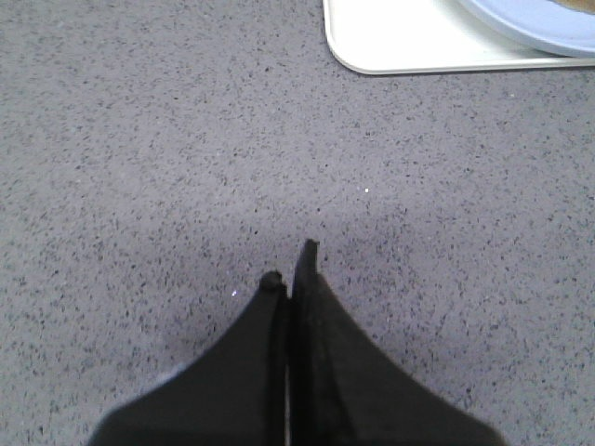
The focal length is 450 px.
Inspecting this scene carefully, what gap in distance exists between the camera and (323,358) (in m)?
0.08

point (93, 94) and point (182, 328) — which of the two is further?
point (93, 94)

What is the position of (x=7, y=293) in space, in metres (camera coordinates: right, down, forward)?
(-0.176, 0.055, 0.279)

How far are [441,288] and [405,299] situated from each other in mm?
24

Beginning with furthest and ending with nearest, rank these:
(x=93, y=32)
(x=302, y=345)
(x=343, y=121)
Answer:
1. (x=93, y=32)
2. (x=343, y=121)
3. (x=302, y=345)

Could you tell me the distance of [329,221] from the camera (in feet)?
0.97

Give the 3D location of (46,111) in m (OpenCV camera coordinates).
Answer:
(-0.176, -0.063, 0.321)

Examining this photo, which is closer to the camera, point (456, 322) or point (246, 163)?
point (456, 322)

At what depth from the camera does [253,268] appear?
0.940ft

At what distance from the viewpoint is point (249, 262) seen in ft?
0.94

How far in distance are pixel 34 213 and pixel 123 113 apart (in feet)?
0.29

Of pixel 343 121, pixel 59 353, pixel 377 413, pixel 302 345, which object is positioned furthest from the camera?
pixel 343 121

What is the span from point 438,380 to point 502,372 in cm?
3.8

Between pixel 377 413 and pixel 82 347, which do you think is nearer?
pixel 377 413

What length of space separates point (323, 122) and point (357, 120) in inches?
0.93

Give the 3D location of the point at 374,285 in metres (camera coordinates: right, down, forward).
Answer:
(0.047, 0.052, 0.283)

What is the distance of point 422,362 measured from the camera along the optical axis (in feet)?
0.89

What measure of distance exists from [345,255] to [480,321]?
0.294ft

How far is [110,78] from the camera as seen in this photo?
1.084 feet

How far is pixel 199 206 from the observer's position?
0.30m

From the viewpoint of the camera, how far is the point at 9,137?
31.4 cm

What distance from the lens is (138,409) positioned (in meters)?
0.06

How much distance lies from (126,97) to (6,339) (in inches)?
6.80
